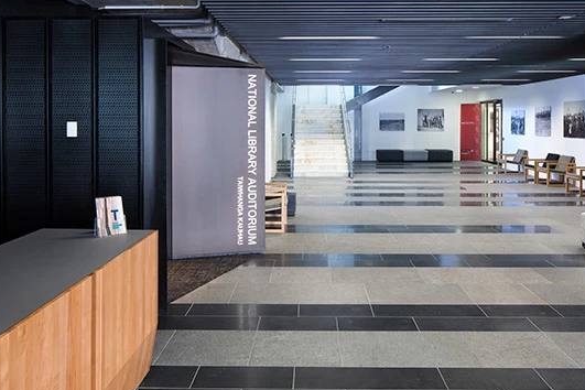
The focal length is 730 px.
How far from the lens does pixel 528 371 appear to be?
4.57 metres

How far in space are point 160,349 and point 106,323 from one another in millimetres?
1646

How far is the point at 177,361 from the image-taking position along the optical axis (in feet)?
15.8

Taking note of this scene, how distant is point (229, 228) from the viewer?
8.79 m

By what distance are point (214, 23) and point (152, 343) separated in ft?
17.2

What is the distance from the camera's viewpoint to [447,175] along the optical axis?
22.3 m

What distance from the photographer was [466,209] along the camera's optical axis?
1347 cm

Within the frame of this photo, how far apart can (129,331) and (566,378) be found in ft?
8.71

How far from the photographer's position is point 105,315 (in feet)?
11.5

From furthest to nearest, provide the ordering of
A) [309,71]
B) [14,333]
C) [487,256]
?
[309,71], [487,256], [14,333]

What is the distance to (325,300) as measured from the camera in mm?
6535

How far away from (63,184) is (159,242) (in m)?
0.92

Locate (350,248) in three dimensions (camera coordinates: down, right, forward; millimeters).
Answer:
(684, 747, 9298)

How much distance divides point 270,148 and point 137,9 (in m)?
12.9

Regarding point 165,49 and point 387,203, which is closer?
point 165,49

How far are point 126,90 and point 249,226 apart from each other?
10.6 feet

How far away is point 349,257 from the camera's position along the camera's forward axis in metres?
8.69

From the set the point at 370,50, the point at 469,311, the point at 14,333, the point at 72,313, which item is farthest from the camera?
the point at 370,50

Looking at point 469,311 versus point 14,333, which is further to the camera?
point 469,311

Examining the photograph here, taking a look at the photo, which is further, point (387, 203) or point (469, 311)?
point (387, 203)

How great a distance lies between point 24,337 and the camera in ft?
8.32

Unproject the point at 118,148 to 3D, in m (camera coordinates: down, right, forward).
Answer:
(-0.38, -1.42, 6.00)

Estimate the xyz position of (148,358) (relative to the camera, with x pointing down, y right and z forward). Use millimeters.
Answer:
(1017, -897, 4532)
